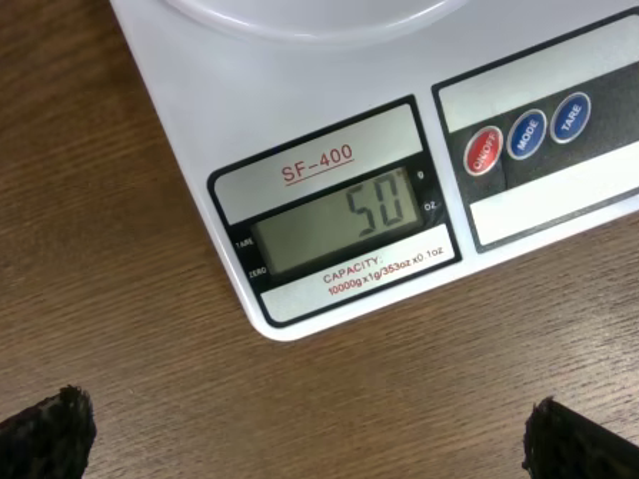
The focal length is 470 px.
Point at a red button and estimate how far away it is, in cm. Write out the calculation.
Pixel: (483, 147)
Edges: (483, 127), (483, 173)
Size in the image = 173 - 127 = 46 px
Physical size ~ 1.4 cm
Distance from the camera = focal length * physical size / size in the image = 470 * 1.4 / 46 = 14.3 cm
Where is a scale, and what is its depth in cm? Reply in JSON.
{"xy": [410, 136], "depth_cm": 14.5}
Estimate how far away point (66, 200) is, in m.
0.166
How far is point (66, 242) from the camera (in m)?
0.168
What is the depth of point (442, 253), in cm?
15.5
